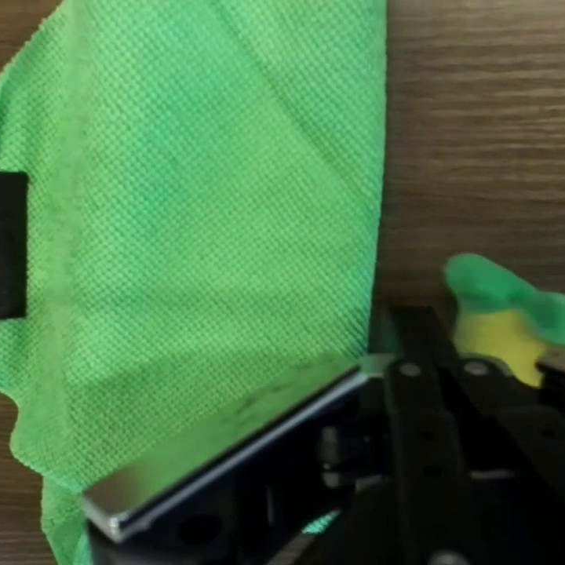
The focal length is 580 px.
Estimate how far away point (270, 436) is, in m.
0.10
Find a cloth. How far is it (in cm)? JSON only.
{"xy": [194, 219], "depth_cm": 17.1}
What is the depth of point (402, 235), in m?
0.18
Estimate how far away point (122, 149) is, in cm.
15.8
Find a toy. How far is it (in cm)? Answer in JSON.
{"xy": [559, 318], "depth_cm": 15.3}
